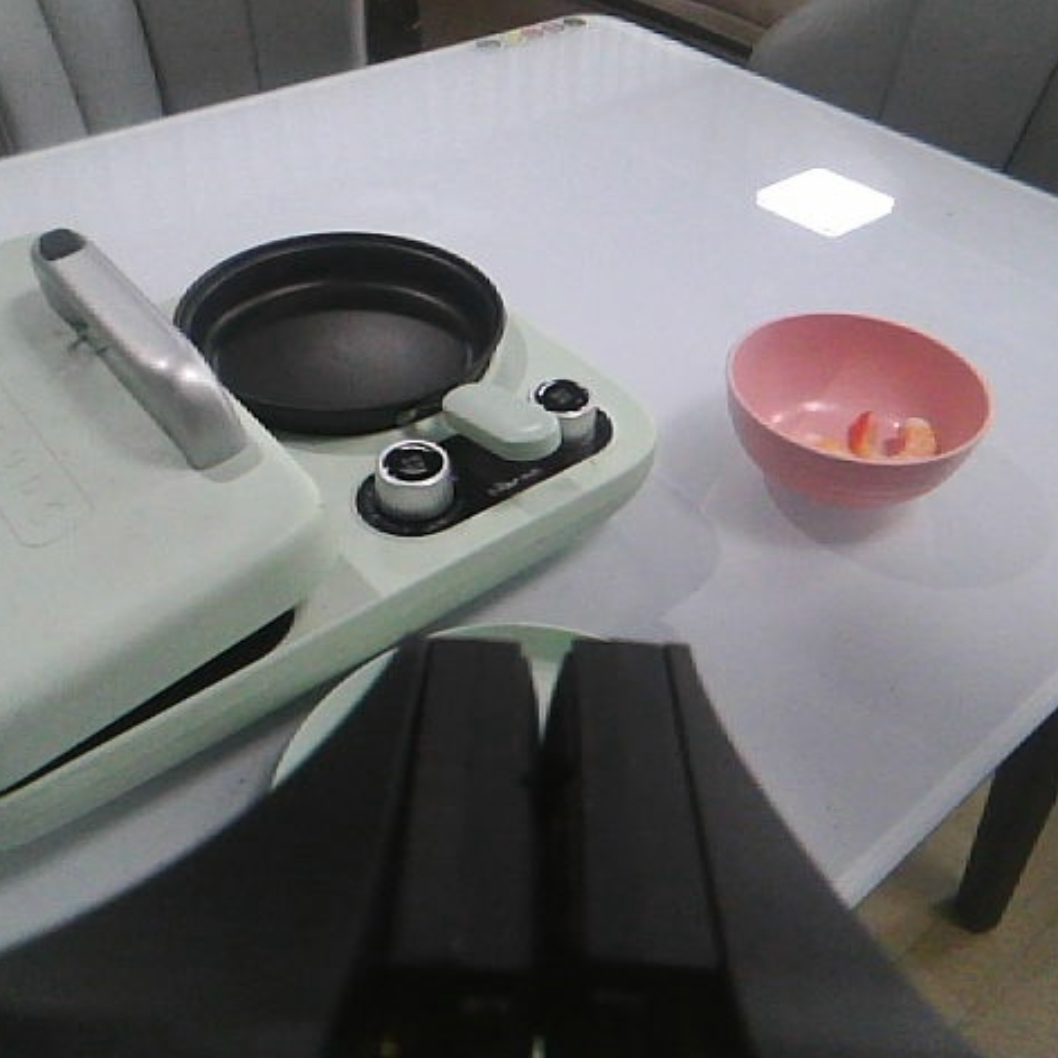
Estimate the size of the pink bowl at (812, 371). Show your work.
Physical size ≈ 13.8 cm
Opposite edges: (731, 409), (991, 409)
Size in pixels = 991 - 731 = 260 px
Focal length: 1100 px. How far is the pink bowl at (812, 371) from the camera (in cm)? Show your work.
Depth = focal length × physical size / size in pixels = 1100 × 13.8 / 260 = 58.4 cm
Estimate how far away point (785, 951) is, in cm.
6.9
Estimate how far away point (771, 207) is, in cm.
85.8
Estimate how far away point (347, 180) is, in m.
0.86
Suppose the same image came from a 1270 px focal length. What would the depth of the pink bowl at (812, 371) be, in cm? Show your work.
Depth = focal length × physical size / size in pixels = 1270 × 13.8 / 260 = 67.4 cm
